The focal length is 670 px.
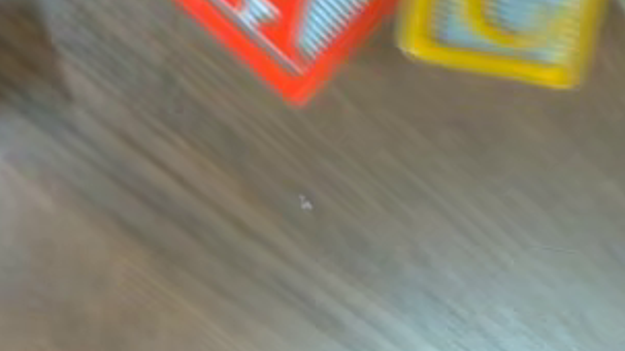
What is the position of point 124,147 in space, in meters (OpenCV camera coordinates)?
(-0.044, -0.006, 0.174)

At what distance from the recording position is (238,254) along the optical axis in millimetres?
179

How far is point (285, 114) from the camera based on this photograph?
0.159m

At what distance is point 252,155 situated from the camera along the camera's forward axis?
0.545ft

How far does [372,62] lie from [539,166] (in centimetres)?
4.4

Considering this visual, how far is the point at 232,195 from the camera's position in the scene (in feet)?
0.564

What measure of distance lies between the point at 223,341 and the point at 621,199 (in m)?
0.114

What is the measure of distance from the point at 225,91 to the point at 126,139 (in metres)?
0.029

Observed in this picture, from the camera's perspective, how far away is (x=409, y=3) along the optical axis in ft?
0.368

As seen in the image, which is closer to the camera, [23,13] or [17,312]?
[23,13]

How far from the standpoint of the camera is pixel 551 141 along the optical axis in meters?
0.145

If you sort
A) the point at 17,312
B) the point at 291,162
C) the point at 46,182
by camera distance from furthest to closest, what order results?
1. the point at 17,312
2. the point at 46,182
3. the point at 291,162

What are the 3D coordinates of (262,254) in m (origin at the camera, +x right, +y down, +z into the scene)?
(-0.012, 0.021, 0.177)

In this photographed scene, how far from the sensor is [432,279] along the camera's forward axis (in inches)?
6.59

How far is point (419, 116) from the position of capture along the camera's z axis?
15.1 centimetres

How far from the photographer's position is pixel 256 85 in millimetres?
159

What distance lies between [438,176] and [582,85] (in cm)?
3.9

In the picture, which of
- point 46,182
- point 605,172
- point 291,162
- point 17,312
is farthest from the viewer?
point 17,312

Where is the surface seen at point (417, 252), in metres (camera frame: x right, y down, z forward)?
(0.026, 0.019, 0.165)

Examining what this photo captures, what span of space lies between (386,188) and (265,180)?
0.030 metres

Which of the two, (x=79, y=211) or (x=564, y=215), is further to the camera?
(x=79, y=211)

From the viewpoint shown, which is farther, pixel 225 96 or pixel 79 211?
pixel 79 211

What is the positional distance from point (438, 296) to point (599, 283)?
0.041 m
